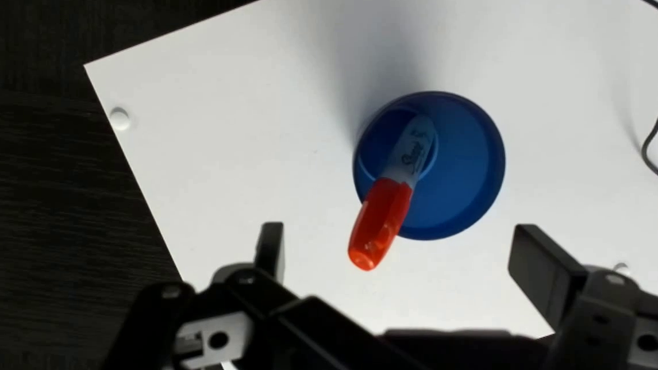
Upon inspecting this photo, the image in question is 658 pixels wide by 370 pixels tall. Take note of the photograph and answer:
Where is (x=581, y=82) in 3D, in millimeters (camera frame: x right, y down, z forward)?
(168, -68, 287)

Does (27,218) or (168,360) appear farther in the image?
(27,218)

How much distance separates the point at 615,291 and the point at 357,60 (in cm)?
20.6

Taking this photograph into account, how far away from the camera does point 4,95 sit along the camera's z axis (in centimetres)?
84.6

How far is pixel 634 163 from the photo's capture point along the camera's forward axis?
0.301m

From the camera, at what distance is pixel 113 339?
0.980m

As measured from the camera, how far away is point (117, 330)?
0.975 meters

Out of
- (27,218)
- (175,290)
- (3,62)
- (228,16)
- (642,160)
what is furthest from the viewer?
(27,218)

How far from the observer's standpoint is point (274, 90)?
27.9 cm

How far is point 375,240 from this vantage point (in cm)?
17.9

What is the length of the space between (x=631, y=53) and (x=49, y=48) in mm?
949

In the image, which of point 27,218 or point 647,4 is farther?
point 27,218

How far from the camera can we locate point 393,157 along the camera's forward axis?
0.757 feet

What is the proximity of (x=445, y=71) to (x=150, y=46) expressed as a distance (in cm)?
19.1

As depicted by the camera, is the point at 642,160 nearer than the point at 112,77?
No

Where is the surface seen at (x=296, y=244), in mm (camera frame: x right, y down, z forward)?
(-23, 43, 304)

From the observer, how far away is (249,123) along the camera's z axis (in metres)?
0.283

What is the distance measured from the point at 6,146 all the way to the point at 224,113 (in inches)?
33.29

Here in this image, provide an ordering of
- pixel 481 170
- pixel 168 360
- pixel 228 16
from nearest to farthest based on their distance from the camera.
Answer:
pixel 168 360
pixel 481 170
pixel 228 16

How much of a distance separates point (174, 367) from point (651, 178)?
0.342m

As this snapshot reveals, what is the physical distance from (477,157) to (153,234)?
85.5 cm

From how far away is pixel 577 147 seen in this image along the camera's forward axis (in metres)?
0.296

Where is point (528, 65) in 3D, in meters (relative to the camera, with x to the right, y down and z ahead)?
(0.131, -0.078, 0.283)
